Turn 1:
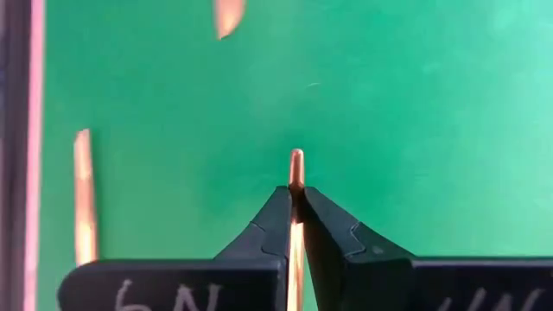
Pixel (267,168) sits 167 mm from the camera.
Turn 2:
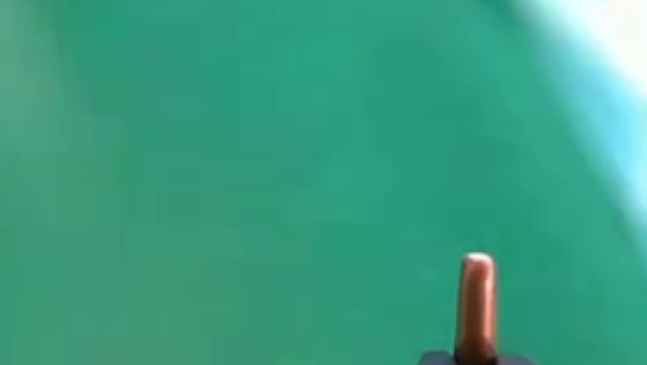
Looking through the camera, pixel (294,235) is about 313 mm away.
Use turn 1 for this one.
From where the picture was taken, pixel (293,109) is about 166 mm away.
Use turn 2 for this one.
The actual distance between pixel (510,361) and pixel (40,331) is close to 236 mm.
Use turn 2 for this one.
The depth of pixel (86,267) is 304 mm.
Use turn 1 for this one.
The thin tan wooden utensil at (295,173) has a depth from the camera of 163 mm.
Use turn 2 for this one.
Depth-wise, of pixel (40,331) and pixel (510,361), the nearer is pixel (510,361).
